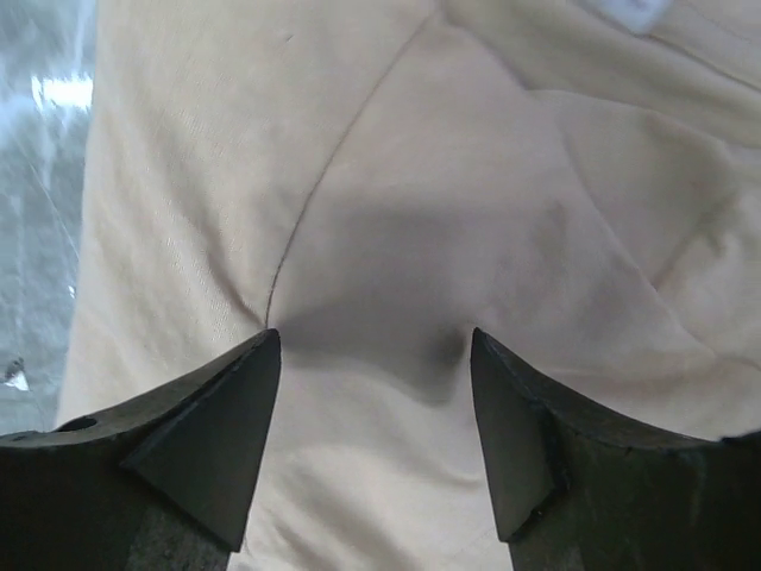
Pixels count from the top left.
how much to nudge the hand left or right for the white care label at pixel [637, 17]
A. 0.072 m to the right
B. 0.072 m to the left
A. 0.072 m to the right

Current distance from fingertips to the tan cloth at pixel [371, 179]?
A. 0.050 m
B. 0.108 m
A. 0.050 m

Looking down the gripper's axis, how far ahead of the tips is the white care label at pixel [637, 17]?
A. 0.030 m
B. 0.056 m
B. 0.056 m

